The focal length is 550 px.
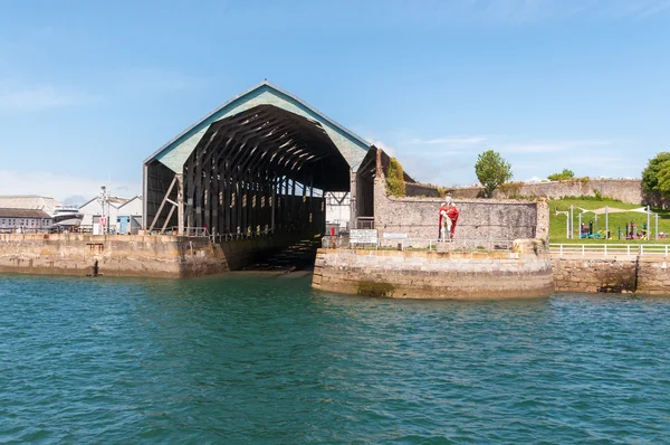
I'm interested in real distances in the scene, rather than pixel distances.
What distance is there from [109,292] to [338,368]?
24467 mm

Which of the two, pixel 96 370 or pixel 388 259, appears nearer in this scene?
pixel 96 370

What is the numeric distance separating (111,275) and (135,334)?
82.2ft

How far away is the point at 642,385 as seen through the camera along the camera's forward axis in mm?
18281

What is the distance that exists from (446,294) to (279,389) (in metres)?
20.0

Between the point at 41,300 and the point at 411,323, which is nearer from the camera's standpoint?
the point at 411,323

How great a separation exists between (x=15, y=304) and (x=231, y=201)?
31.9 meters

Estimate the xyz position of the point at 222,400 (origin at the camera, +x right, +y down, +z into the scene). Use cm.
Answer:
(-336, 533, 1634)

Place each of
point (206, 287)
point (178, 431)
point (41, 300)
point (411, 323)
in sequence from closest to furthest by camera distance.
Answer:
point (178, 431) → point (411, 323) → point (41, 300) → point (206, 287)

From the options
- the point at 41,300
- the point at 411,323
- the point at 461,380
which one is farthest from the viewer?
the point at 41,300

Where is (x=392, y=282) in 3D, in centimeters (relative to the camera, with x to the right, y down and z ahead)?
(381, 396, 3622)

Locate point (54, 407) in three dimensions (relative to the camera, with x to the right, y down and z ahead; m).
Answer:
(-7.98, 5.25, 15.54)

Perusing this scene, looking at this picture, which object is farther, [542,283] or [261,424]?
[542,283]

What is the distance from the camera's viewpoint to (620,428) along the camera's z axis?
14.6 meters

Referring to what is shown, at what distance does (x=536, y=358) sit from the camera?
21422 mm

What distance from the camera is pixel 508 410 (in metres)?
15.8

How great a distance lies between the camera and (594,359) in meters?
21.5

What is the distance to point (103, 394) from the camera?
54.9ft

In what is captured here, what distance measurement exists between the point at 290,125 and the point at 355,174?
14888mm

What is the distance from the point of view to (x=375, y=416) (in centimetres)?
1532

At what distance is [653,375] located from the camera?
63.6ft

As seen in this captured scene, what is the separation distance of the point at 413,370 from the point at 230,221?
45.4m

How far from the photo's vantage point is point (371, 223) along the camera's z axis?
4672 centimetres
